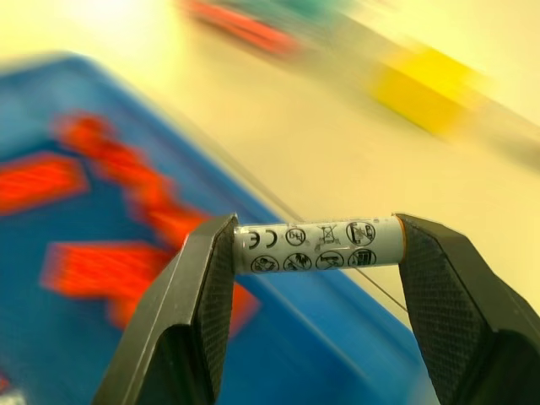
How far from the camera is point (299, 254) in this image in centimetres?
8.9

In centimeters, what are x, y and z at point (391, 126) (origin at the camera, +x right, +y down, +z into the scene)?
(14.8, -8.9, 39.1)

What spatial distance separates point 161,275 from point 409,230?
0.064 metres

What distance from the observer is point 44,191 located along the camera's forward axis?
227mm

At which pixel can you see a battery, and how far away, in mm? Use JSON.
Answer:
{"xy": [316, 245], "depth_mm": 90}

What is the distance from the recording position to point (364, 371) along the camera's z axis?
19.9 cm

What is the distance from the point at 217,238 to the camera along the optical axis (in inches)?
3.17

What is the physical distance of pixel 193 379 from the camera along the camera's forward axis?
6.3 cm

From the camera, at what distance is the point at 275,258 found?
0.089 meters

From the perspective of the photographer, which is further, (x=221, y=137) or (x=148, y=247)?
(x=221, y=137)

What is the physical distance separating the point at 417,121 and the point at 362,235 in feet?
1.196

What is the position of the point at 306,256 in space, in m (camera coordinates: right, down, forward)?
(0.011, 0.014, 0.089)

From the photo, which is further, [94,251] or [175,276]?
[94,251]

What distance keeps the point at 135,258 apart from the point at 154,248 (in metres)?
0.013

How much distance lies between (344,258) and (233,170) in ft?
0.664

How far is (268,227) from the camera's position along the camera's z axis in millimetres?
92

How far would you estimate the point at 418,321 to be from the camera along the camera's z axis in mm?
83

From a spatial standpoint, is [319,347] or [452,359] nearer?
[452,359]
